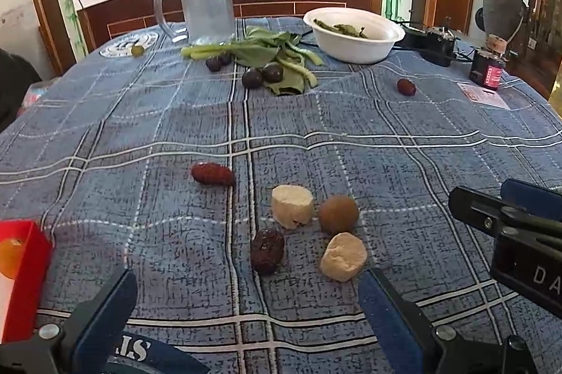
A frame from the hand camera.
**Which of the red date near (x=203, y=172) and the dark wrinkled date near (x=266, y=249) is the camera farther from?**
the red date

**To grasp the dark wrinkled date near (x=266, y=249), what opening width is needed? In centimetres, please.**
1.8 centimetres

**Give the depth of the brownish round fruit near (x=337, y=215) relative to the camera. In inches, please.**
6.5 inches

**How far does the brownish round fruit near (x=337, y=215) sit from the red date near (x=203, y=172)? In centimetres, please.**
9.7 centimetres

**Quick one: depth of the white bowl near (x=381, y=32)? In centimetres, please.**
35.8 centimetres

